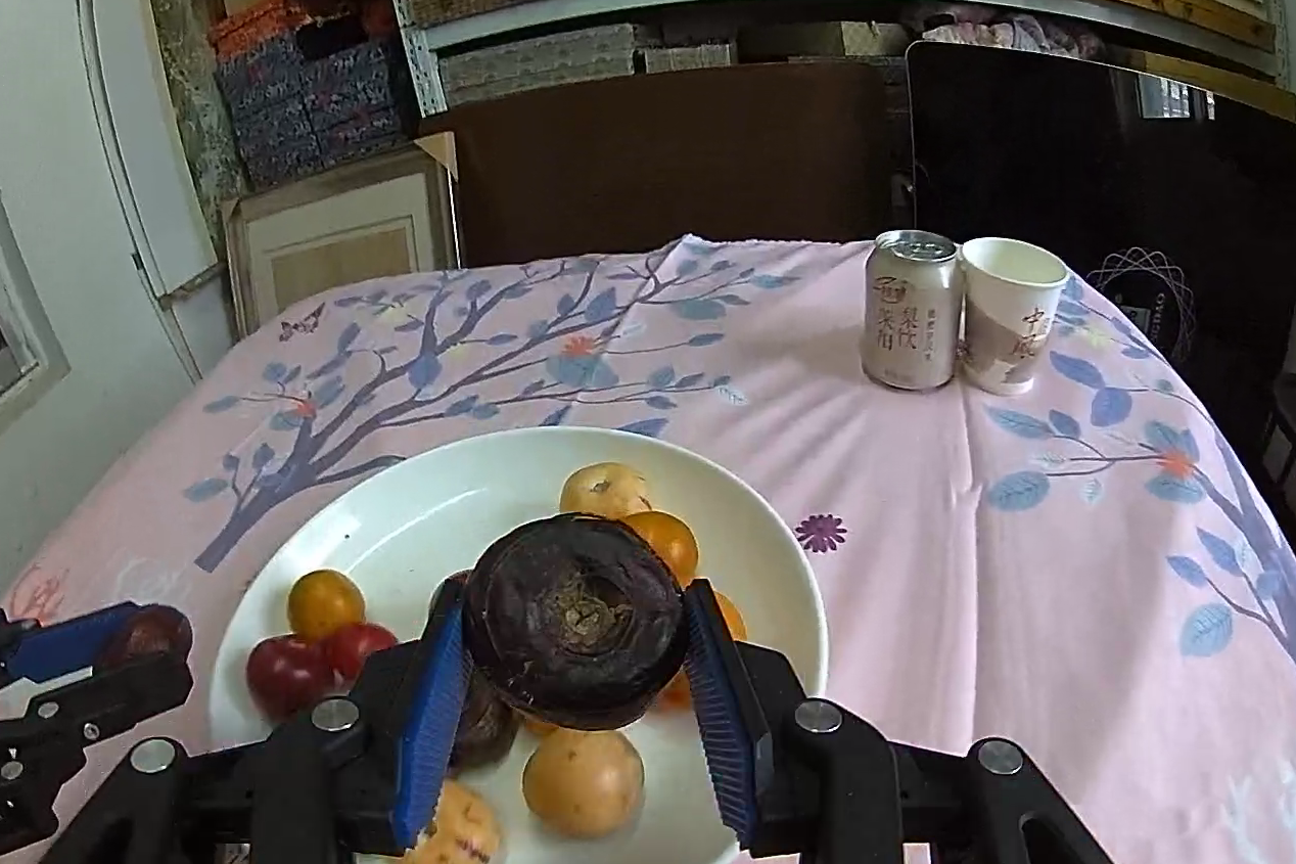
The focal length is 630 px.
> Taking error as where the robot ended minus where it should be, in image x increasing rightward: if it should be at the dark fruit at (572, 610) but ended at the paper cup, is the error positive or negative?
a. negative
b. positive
b.
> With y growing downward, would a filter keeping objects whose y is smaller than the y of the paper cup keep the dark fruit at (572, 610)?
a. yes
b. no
b.
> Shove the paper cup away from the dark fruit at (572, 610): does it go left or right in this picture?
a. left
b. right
b.
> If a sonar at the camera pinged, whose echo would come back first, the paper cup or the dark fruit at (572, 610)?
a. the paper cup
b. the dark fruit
b.
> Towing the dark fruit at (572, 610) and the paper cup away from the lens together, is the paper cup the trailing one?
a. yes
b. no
b.
